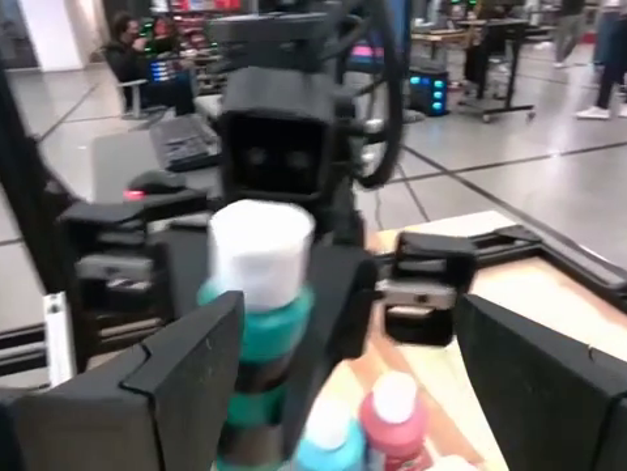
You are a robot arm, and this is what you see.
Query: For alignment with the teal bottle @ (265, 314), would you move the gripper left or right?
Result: Left
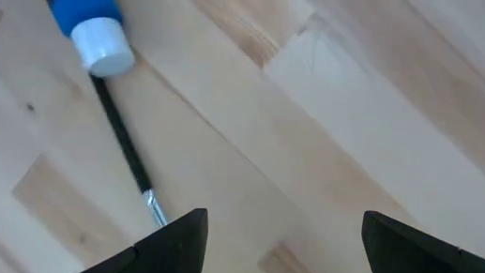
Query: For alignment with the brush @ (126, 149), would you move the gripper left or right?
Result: Left
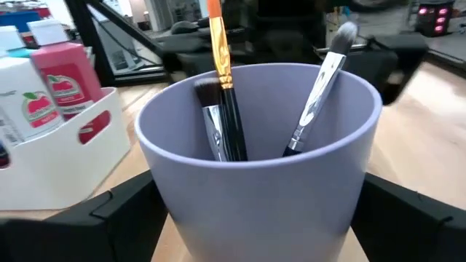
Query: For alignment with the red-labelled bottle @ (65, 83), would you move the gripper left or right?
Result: Left
